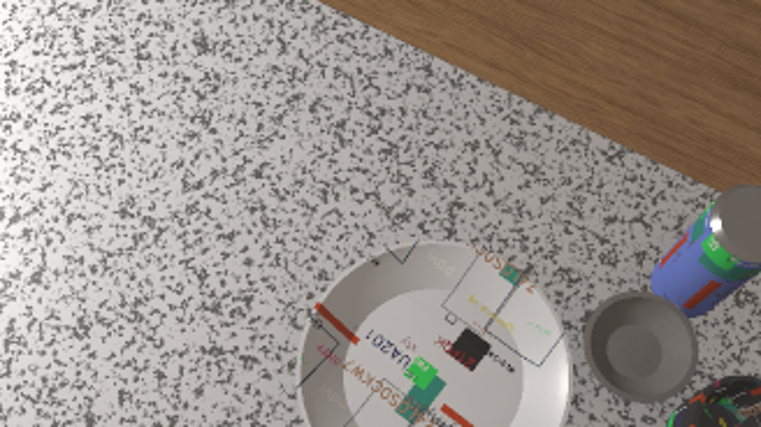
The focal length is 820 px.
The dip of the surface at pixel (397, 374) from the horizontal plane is 0 deg.
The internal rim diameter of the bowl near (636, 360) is 74 millimetres.
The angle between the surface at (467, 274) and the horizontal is 31 deg.
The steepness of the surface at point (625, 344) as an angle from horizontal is 0 deg.
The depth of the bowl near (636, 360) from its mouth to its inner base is 17 millimetres.
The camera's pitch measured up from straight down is 23 deg.
